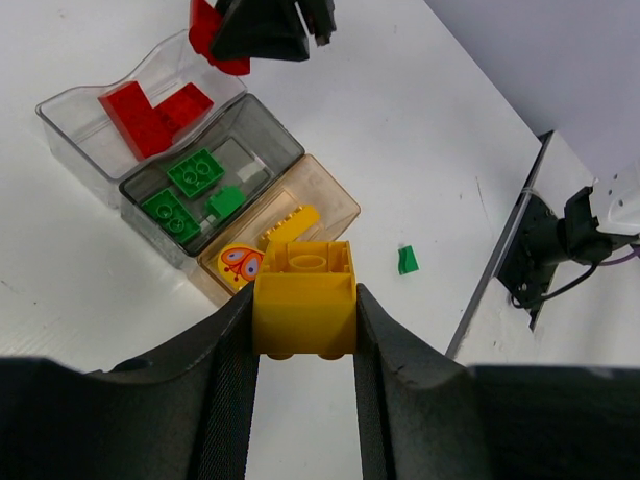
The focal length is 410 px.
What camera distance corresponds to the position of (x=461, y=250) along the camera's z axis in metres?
0.57

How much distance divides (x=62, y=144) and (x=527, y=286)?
1.968ft

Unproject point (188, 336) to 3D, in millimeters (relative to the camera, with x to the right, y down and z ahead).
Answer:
(-30, 22, 93)

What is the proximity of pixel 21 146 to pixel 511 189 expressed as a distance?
655 millimetres

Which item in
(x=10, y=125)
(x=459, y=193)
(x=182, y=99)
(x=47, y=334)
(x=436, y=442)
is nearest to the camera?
(x=436, y=442)

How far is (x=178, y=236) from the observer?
0.37 metres

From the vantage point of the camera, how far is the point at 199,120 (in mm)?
417

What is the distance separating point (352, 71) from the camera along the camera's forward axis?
566 mm

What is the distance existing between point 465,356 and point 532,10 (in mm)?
570

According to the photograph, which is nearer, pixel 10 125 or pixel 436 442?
pixel 436 442

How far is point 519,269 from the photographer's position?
60.1 centimetres

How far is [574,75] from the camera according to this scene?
2.281ft

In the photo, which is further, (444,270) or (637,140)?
(637,140)

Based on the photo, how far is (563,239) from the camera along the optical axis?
22.29 inches

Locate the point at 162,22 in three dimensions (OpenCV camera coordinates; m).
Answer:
(-0.173, -0.238, 0.444)

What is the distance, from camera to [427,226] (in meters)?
0.55

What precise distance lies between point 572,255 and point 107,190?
565 mm

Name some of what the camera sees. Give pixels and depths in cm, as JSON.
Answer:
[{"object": "yellow brick", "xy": [304, 298], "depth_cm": 12.0}]
